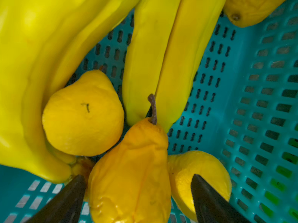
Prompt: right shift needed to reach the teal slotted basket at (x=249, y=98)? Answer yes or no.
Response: yes

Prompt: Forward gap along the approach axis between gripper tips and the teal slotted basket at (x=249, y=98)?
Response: 5.3 cm

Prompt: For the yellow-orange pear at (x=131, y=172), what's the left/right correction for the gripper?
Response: left: 0.3 cm

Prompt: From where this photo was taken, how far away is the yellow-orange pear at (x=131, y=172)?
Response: 8.4 cm

